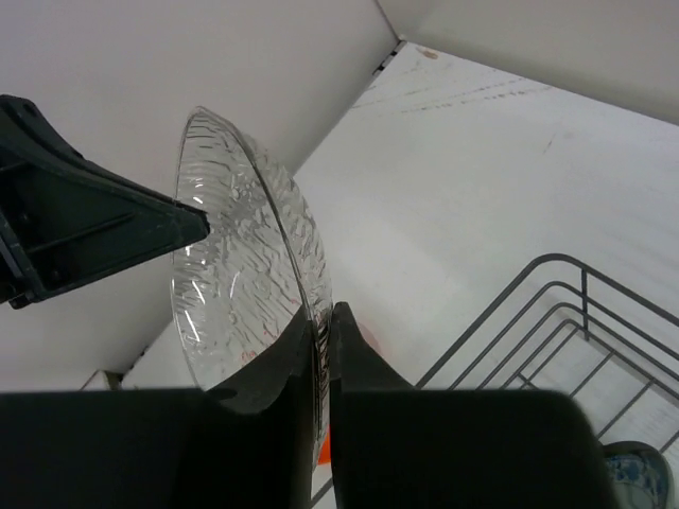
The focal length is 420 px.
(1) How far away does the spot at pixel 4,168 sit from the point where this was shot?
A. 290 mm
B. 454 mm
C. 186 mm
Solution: C.
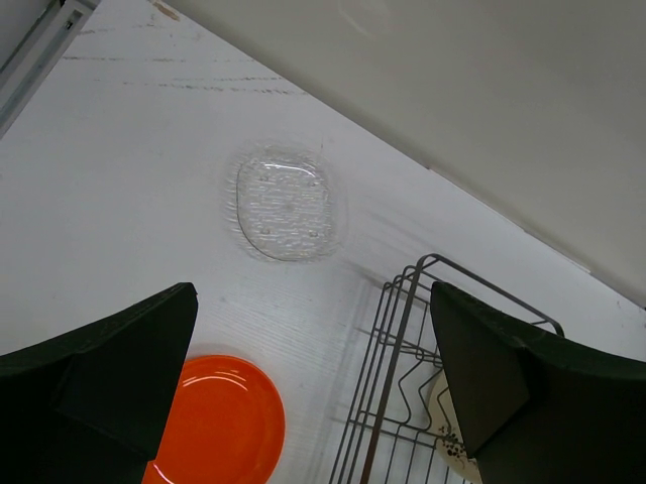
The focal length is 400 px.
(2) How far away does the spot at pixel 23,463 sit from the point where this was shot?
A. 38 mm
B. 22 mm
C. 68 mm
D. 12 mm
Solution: C.
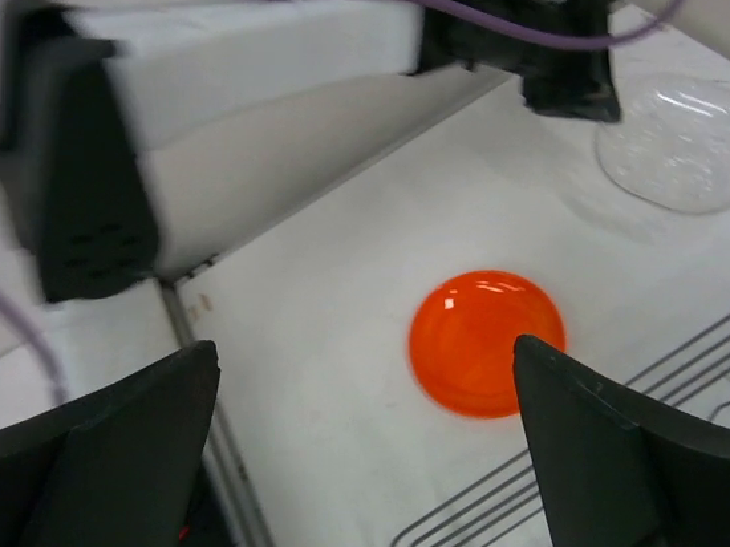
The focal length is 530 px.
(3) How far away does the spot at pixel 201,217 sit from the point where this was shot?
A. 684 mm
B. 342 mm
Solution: A.
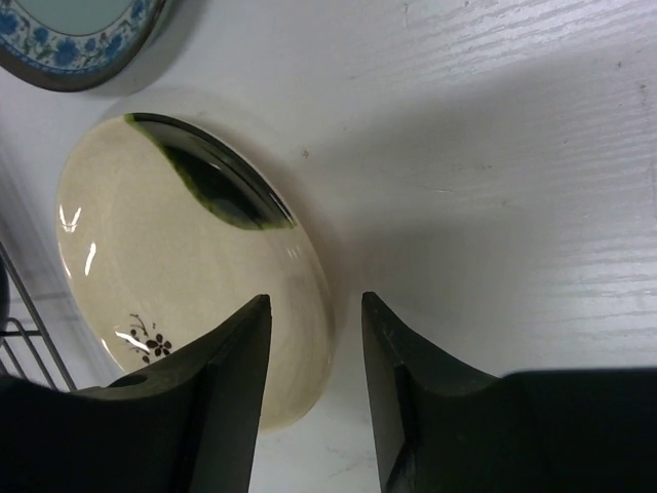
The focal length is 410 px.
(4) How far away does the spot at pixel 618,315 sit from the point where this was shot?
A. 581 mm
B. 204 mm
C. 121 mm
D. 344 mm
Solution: C.
